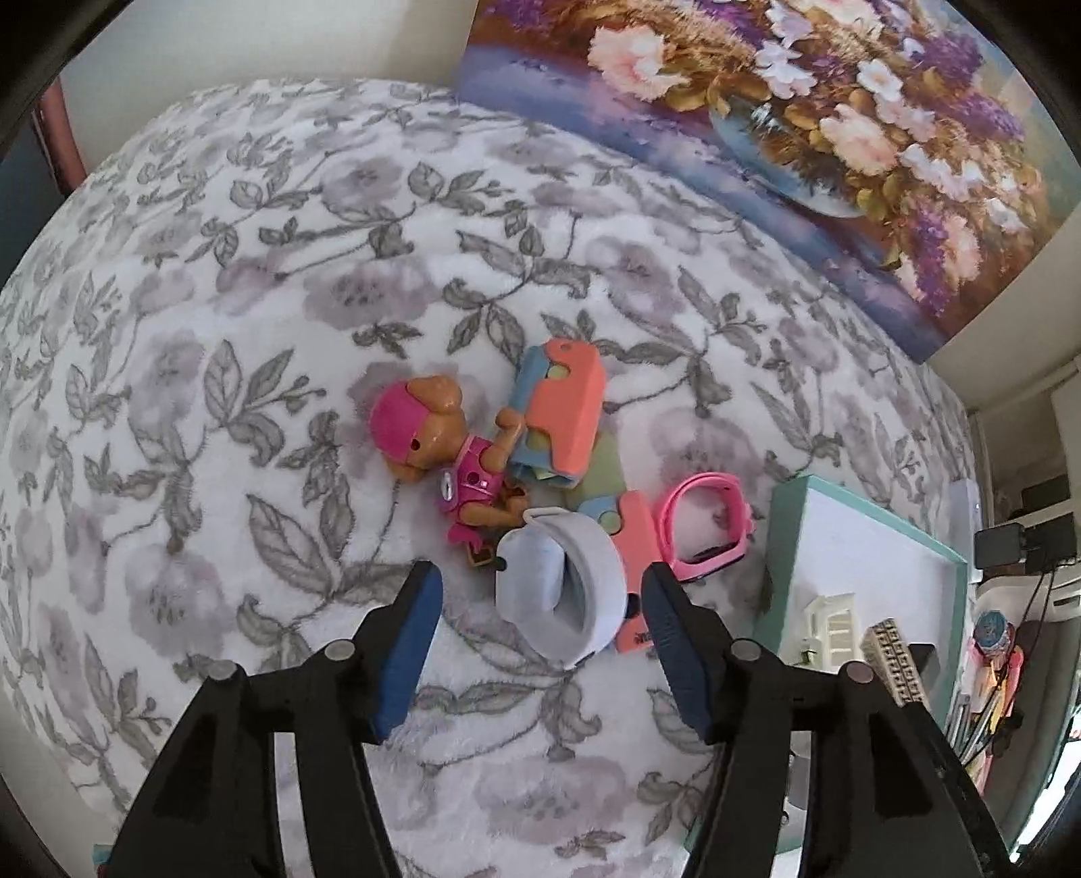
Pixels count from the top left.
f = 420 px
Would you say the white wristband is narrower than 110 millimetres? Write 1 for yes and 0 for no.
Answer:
1
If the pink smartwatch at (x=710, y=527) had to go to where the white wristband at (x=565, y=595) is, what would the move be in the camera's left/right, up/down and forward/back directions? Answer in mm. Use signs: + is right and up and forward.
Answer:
-82, -17, -53
